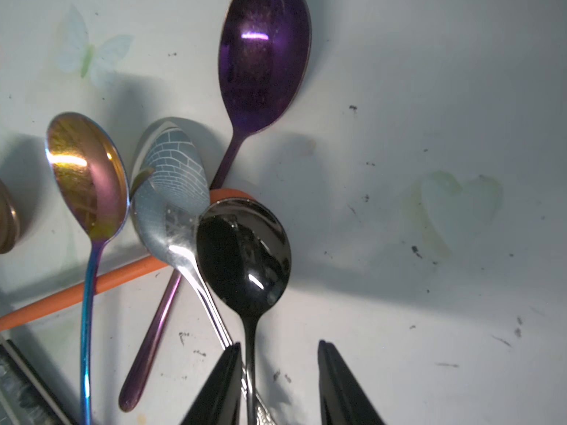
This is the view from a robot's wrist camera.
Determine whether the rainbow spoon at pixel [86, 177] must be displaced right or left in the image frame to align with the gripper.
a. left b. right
b.
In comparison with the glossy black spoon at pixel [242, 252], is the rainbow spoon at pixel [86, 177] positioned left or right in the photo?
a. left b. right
a.
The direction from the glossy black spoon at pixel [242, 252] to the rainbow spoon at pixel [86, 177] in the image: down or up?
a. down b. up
b.
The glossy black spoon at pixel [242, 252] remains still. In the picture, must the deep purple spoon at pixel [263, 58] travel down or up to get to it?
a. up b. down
b.
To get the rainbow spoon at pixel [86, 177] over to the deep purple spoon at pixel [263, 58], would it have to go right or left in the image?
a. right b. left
a.
